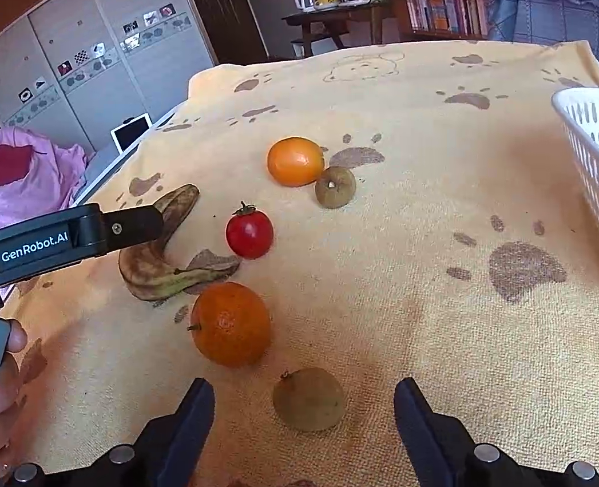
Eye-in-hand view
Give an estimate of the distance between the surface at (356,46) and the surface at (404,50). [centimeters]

roughly 267.6 centimeters

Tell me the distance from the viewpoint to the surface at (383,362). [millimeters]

Close to 146 millimeters.

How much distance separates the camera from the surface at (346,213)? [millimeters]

229 millimeters, roughly.

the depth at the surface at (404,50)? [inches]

Estimated at 17.8 inches.

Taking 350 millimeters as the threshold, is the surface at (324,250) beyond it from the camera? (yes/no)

No.

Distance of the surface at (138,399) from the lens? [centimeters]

Around 16.4 centimeters.

